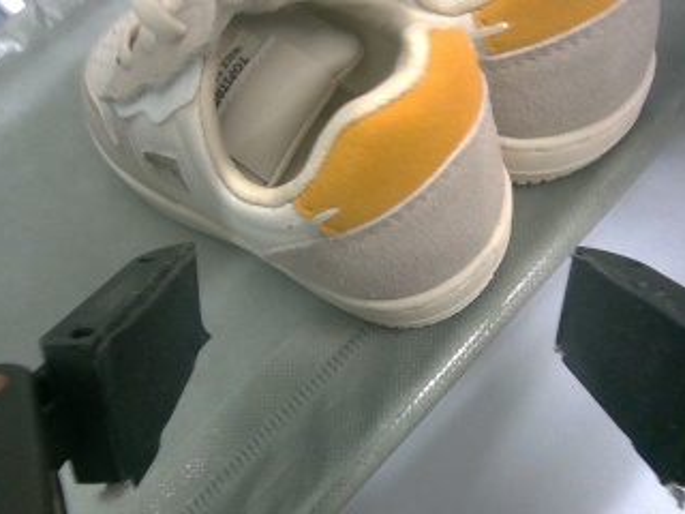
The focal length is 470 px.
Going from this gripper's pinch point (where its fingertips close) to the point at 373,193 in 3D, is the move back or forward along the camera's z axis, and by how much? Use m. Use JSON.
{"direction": "back", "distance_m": 0.027}

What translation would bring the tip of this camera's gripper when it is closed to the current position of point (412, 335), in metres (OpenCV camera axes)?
(0.011, 0.014, 0.016)

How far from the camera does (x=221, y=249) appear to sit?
0.518 ft

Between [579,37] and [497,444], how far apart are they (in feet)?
0.320

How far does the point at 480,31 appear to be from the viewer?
101 millimetres

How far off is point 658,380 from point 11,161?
9.49 inches

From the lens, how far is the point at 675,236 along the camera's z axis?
0.422 ft

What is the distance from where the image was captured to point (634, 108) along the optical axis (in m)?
0.116

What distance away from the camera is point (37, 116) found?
0.210m

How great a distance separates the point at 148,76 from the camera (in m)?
0.095

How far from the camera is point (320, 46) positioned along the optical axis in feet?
0.377

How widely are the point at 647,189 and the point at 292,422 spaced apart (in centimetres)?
12.3

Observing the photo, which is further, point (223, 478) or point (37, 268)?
point (37, 268)

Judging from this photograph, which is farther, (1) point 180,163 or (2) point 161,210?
(2) point 161,210

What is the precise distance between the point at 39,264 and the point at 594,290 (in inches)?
7.23

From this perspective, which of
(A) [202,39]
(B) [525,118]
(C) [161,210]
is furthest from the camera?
(C) [161,210]

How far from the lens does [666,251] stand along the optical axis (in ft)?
0.418

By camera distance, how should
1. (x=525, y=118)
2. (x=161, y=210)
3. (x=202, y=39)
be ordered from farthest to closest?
(x=161, y=210) > (x=525, y=118) > (x=202, y=39)

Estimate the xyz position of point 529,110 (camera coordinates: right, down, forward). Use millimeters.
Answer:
(47, -37, 116)

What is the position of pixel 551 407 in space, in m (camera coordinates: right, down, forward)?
(0.053, 0.039, 0.118)

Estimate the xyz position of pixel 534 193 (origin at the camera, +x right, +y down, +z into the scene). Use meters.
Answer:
(0.056, -0.018, 0.137)

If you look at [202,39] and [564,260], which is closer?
[202,39]

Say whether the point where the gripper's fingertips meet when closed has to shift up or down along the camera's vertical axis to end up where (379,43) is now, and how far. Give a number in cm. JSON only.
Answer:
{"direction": "up", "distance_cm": 5.1}

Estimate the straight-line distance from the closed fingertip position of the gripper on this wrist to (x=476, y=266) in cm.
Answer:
2.4

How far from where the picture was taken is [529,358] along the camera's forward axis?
0.124 meters
